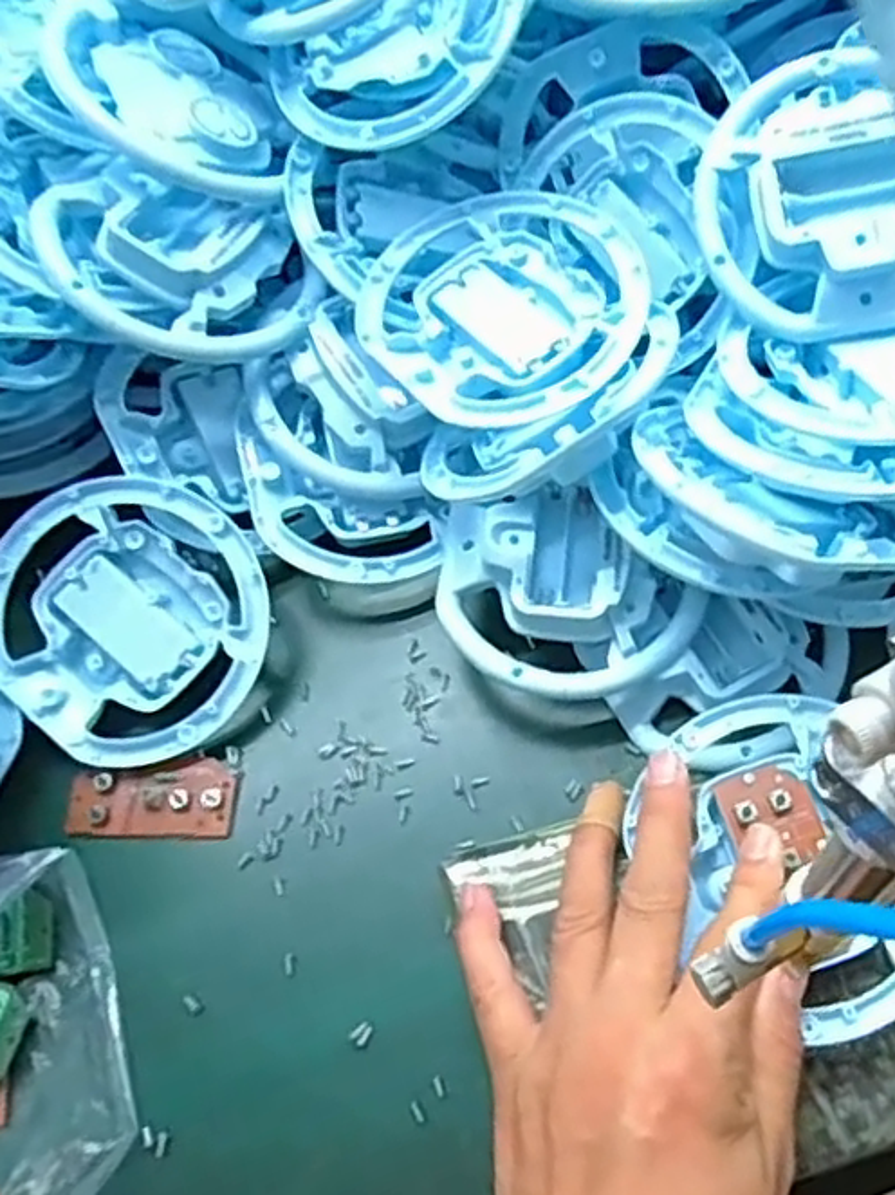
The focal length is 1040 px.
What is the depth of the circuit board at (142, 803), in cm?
38.5
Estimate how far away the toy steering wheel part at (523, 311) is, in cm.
38.6
